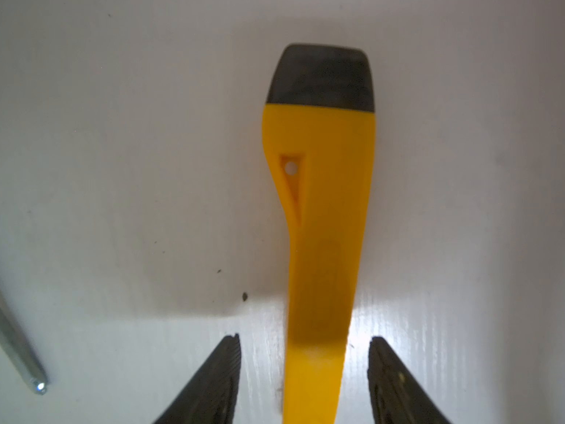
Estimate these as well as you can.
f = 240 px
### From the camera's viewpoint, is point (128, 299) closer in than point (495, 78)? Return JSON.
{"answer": false}

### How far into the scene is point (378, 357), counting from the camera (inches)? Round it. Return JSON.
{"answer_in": 3}

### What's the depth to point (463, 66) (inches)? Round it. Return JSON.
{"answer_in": 3}

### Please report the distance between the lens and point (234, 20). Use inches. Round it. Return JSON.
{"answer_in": 4}

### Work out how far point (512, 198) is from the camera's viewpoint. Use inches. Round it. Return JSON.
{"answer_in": 4}

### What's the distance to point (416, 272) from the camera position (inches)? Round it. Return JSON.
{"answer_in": 4}

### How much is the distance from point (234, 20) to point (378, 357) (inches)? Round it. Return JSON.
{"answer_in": 5}

